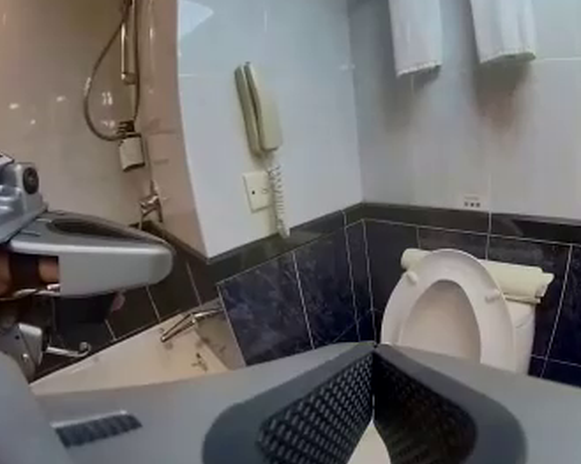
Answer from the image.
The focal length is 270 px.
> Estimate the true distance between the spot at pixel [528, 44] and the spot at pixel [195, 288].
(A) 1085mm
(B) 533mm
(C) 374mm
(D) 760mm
A
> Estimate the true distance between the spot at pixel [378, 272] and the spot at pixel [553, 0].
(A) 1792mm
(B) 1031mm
B
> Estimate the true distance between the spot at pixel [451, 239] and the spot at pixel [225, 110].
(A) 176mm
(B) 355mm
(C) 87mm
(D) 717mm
D
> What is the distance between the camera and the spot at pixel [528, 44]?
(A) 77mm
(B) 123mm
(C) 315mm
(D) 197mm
C
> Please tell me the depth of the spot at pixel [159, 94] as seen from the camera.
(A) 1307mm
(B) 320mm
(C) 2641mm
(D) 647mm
D
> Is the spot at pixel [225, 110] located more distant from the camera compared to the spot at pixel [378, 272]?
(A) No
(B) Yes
A
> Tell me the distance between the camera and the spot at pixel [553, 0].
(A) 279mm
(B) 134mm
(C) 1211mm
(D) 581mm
A
